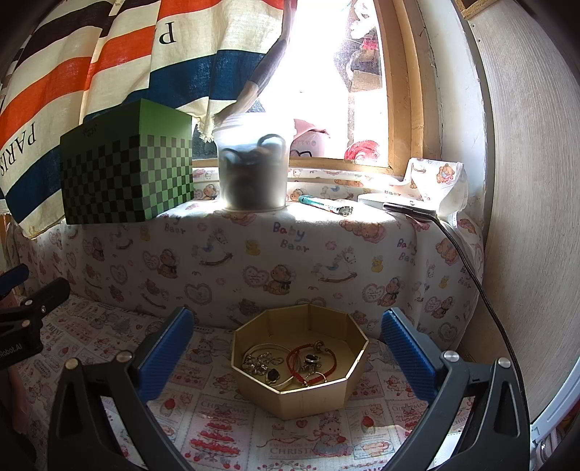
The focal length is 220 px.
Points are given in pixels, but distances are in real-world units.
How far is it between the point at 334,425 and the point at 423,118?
41.9cm

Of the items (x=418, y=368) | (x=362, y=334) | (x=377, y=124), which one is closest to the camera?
(x=418, y=368)

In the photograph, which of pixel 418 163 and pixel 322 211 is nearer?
pixel 322 211

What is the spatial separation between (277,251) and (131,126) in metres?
0.205

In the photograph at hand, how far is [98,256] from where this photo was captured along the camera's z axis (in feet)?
0.765

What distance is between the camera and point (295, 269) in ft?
0.754

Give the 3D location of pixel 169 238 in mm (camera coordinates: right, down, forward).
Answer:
(-133, -7, 222)

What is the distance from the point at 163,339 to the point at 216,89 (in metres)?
0.256

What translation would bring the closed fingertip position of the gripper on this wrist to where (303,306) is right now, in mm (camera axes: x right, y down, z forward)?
(16, 33, 114)

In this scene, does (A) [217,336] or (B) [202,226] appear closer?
(B) [202,226]

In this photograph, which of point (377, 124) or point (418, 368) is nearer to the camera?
point (418, 368)

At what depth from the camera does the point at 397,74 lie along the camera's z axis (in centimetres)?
28.3

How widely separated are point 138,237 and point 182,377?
0.545ft

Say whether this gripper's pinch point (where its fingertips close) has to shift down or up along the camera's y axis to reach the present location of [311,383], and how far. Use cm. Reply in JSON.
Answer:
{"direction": "down", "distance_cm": 9.0}

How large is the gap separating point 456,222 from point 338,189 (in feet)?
0.554

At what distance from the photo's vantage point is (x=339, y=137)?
400mm

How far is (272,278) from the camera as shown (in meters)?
0.236

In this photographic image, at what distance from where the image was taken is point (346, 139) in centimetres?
40.4

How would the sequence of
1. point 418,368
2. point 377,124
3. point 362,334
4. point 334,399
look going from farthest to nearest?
point 377,124 > point 362,334 > point 334,399 > point 418,368

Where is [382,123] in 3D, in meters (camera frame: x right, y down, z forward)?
(0.175, -0.225, 0.342)

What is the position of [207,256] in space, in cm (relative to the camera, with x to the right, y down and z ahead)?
(-8.7, 1.3, 22.9)

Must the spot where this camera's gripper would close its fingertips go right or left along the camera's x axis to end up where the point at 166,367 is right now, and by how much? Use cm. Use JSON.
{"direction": "left", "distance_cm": 5.1}

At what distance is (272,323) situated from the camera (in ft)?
0.795

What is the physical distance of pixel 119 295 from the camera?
25.4 cm

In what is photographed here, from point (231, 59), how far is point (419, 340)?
0.967 ft

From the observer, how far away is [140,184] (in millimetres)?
182

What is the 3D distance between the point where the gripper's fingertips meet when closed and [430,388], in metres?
0.091
